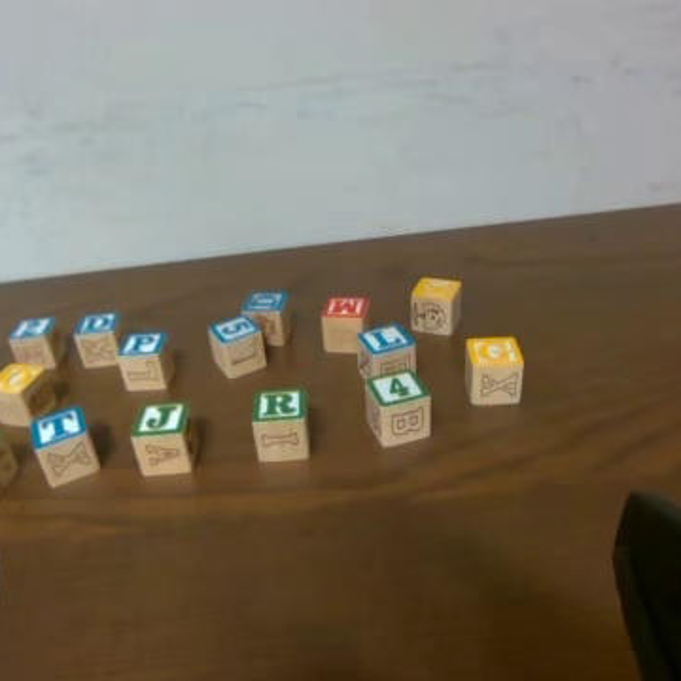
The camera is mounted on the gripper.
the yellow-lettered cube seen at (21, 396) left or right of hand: left
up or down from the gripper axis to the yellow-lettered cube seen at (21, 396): down
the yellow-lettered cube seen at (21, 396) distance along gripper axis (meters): 0.273
